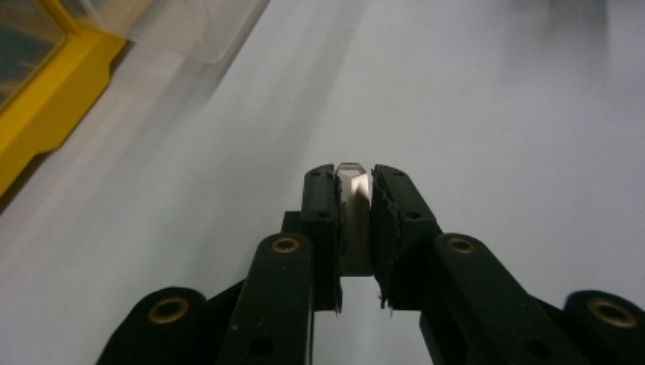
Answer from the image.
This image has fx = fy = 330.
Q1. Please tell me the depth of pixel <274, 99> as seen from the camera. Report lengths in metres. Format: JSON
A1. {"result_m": 0.193}

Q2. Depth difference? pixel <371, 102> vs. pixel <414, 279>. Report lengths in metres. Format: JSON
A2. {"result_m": 0.115}

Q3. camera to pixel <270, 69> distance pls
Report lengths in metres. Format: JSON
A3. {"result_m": 0.203}

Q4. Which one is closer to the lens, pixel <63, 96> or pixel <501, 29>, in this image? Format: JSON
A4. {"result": "pixel <63, 96>"}

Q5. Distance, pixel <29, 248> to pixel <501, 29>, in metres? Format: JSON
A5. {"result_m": 0.298}

